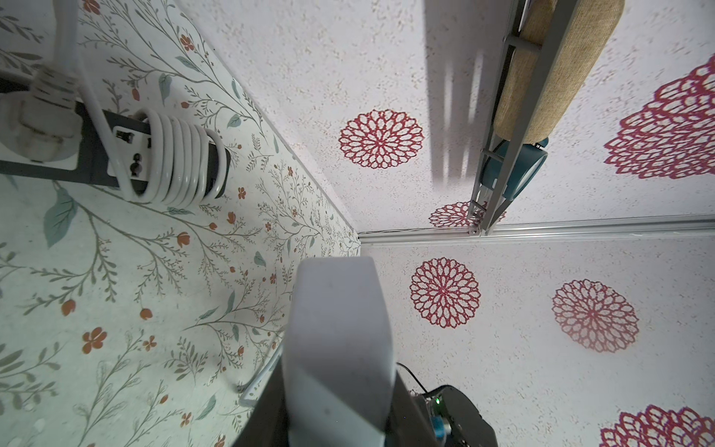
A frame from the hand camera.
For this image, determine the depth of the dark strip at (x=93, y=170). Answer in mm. 166 millimetres
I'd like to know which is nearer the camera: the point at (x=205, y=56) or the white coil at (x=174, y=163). the white coil at (x=174, y=163)
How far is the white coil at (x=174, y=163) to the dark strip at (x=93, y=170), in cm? 4.6 centimetres
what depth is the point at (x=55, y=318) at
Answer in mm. 171 millimetres
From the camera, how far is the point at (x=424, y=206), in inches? 28.4 inches
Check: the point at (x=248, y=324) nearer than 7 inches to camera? nope
